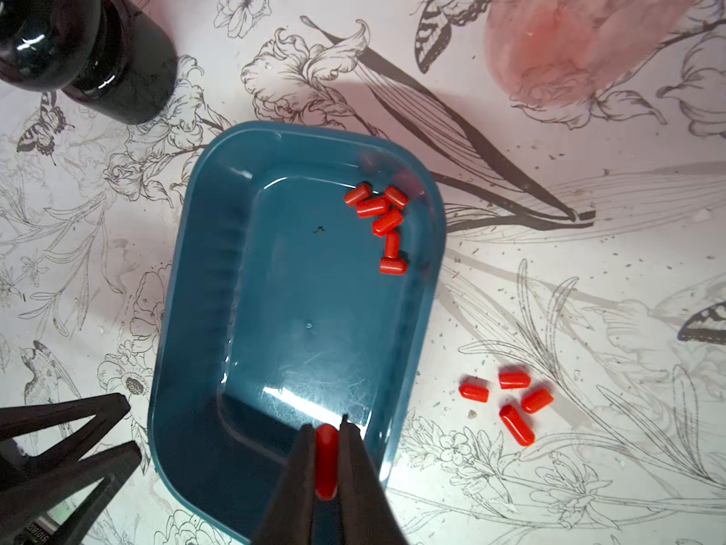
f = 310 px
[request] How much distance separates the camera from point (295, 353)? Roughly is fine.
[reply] 0.25 m or so.
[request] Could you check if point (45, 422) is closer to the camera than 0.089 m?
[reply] No.
